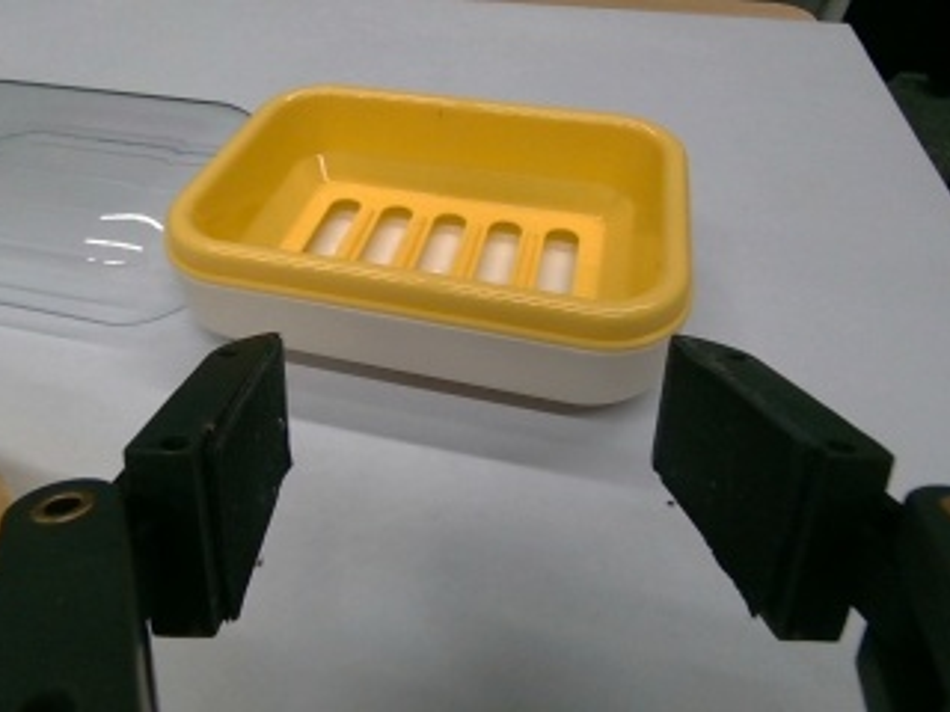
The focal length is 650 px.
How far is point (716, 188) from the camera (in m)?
0.231
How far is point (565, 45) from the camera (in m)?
0.316
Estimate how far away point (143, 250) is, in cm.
21.1
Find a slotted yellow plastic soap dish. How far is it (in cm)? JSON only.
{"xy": [437, 232], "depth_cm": 20.3}
